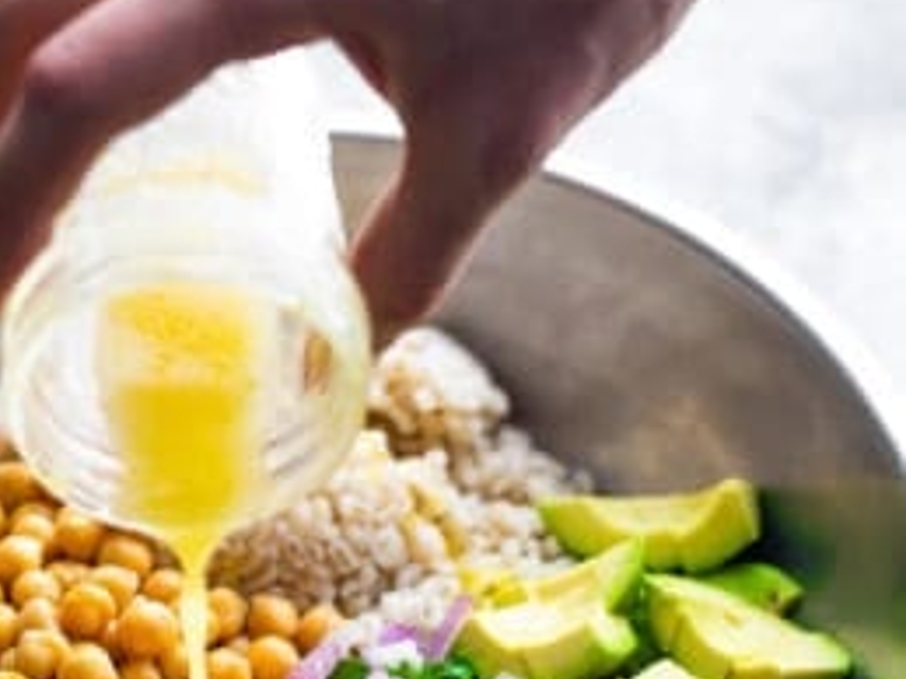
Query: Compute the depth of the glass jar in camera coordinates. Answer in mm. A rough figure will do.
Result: About 586 mm.
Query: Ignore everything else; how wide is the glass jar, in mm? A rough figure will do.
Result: Close to 81 mm.
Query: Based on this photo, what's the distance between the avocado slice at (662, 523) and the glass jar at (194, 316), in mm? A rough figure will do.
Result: Around 180 mm.
